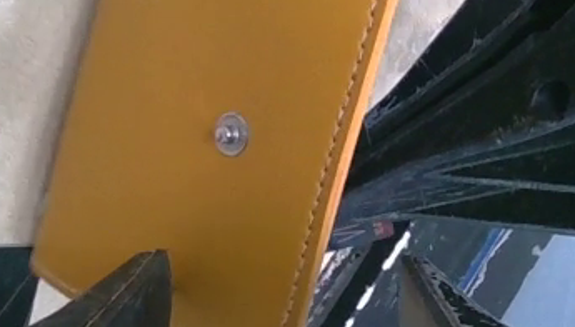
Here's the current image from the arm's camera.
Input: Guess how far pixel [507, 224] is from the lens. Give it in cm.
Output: 18.8
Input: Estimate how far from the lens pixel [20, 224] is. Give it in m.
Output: 0.187
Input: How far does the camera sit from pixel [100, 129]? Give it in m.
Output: 0.170
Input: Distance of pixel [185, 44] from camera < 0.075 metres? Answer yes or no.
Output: no
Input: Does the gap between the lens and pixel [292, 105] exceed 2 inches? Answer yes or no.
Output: yes
